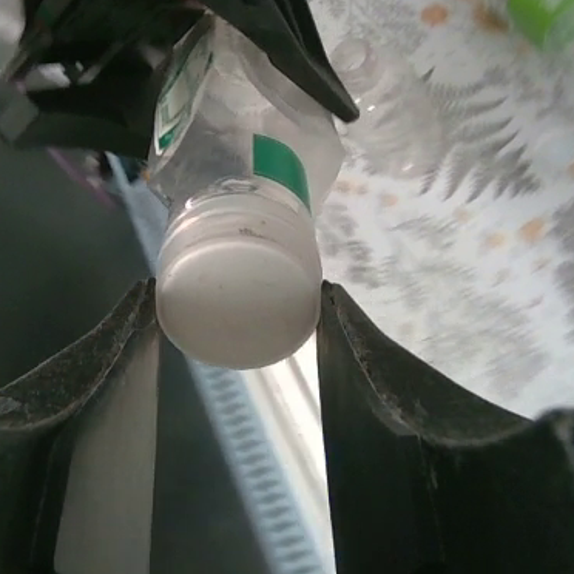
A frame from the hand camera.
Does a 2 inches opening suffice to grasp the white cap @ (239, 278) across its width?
yes
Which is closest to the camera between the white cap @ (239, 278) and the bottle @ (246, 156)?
the white cap
